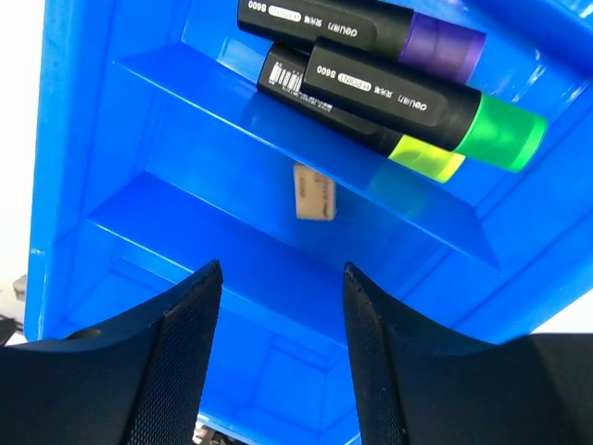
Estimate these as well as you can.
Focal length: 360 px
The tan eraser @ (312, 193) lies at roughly 19.8 cm from the camera.
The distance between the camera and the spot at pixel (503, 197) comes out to 18.0 cm.
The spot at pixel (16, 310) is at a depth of 33.9 cm.
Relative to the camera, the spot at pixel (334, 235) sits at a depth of 22.7 cm.
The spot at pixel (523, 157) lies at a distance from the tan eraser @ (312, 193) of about 10.0 cm.
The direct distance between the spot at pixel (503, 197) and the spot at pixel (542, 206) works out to 2.8 cm.
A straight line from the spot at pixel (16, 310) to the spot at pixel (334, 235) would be 31.9 cm long.
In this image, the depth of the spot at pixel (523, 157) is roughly 15.7 cm.
